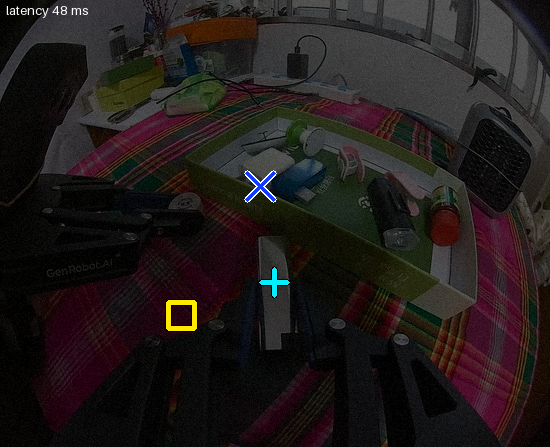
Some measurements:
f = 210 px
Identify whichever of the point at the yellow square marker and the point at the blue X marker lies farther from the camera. I think the point at the blue X marker.
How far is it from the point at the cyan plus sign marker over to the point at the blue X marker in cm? They're about 8.2 cm apart.
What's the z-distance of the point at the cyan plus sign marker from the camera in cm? Approximately 12.0 cm.
